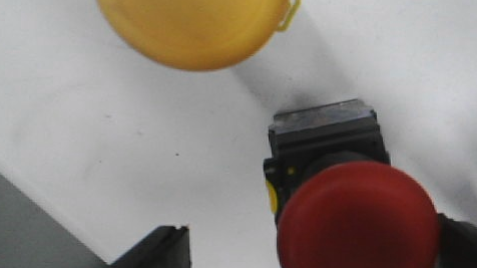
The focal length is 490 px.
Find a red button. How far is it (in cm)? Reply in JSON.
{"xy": [360, 226], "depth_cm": 11.5}
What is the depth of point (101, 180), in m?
0.181
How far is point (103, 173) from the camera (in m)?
0.181
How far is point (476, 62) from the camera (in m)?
0.185
